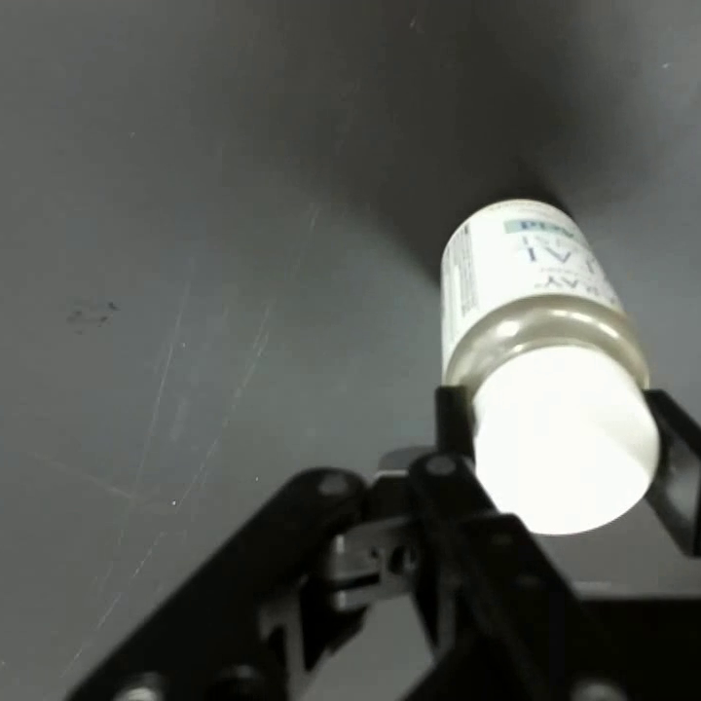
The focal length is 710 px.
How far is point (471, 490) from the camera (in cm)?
11.7
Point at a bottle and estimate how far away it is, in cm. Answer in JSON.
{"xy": [543, 356], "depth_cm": 14.9}
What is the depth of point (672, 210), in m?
0.24
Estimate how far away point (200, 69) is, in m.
0.22
